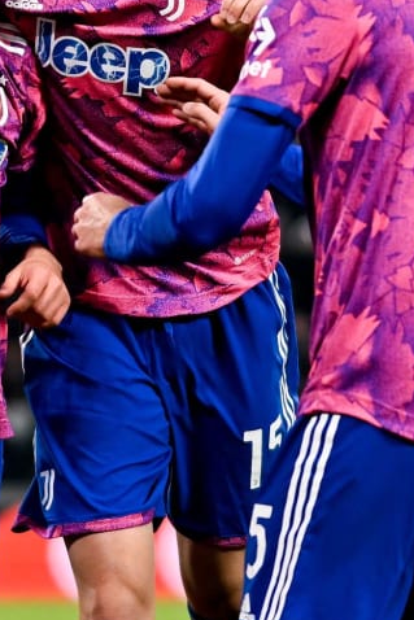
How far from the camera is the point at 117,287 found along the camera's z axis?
33.4ft

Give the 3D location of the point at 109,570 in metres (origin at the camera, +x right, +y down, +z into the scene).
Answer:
(-0.22, 0.58, 9.72)

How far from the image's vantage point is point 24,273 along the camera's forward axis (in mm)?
9631

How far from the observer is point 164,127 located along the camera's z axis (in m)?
10.2

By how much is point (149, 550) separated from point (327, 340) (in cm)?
227

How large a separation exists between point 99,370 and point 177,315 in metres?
0.29

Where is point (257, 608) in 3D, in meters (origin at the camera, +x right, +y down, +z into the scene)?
(0.09, 0.51, 7.55)

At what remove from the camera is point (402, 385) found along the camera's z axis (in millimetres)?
7512

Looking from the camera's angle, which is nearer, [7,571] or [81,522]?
[81,522]

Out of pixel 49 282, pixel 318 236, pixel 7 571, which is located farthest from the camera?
pixel 7 571

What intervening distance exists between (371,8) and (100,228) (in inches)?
36.4

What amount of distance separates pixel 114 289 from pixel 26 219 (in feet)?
0.88

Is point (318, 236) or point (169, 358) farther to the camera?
point (169, 358)

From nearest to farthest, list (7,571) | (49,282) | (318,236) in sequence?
(318,236) → (49,282) → (7,571)

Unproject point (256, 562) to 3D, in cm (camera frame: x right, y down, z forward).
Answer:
(9, 44, 767)

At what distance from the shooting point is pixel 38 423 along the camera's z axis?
10.2 m

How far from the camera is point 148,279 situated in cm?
1020

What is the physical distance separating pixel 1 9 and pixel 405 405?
3029 mm

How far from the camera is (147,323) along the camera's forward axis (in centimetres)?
1023

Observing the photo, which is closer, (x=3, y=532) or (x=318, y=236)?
(x=318, y=236)

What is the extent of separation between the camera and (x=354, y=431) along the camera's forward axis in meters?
7.52

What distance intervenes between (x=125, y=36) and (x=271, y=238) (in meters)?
0.86

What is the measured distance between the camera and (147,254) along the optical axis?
25.9ft
